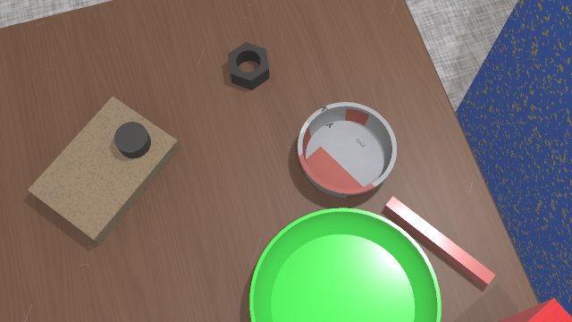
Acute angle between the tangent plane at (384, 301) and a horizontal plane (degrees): 0
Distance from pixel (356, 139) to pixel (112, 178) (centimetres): 19
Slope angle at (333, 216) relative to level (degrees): 66
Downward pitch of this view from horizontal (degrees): 69
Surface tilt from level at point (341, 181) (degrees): 0
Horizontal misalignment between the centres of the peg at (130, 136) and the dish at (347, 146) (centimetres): 17
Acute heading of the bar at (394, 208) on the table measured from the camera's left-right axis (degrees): 40
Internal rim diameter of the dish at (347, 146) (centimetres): 7
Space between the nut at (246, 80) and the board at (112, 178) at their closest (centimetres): 7
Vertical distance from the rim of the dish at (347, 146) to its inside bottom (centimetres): 2
